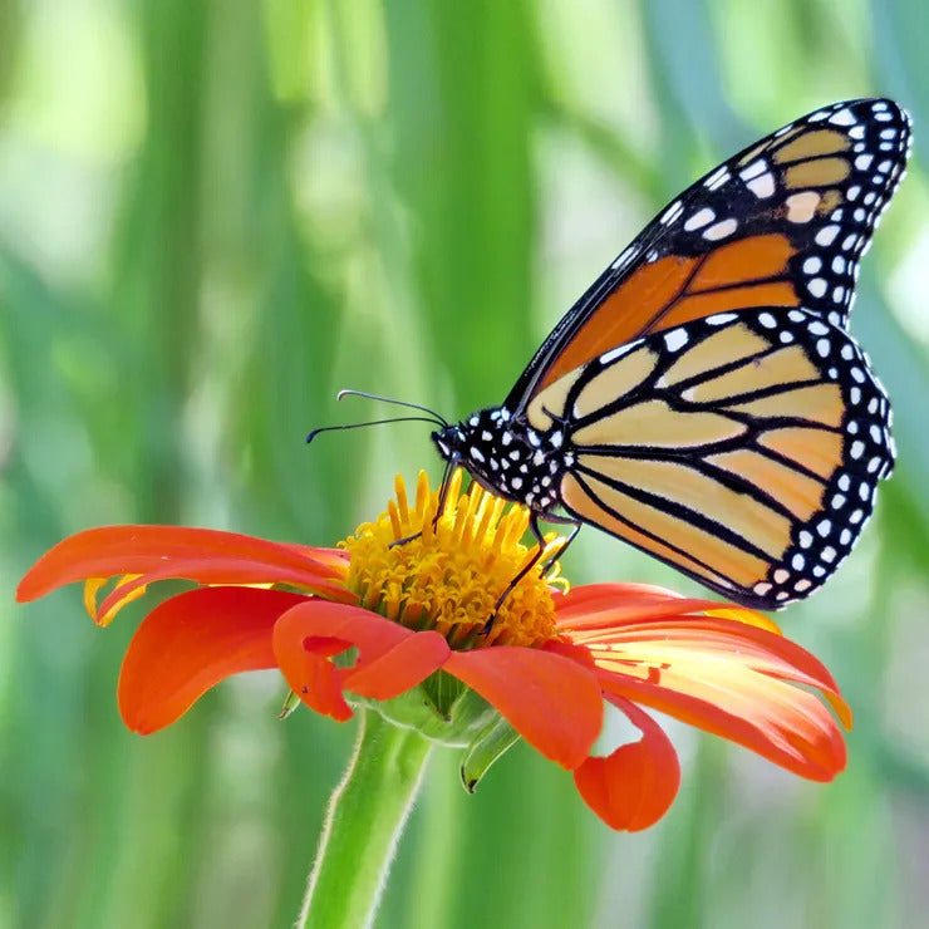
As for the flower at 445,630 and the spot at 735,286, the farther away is the spot at 735,286.
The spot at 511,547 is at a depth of 21 cm.
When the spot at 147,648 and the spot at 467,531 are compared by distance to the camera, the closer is the spot at 147,648.
